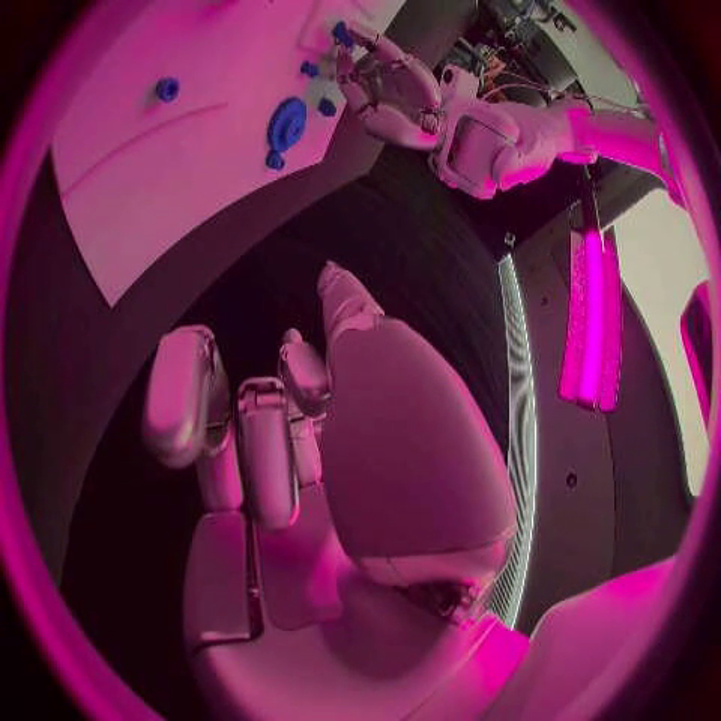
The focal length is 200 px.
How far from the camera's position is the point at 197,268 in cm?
22.4

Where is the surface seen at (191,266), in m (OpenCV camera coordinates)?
(-0.221, -0.101, 0.209)

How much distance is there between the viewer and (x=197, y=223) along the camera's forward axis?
0.171 meters

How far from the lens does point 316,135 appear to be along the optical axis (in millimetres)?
253

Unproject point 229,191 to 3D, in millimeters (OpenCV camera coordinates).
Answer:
(-155, -166, 187)

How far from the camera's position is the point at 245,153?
167mm

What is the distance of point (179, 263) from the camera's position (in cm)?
18.2

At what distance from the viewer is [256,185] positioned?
0.226 meters

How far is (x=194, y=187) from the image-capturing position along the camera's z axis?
0.135m

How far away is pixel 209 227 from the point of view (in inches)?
7.81

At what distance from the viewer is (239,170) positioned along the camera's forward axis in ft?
0.584

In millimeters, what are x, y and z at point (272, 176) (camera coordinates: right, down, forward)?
(-126, -224, 245)
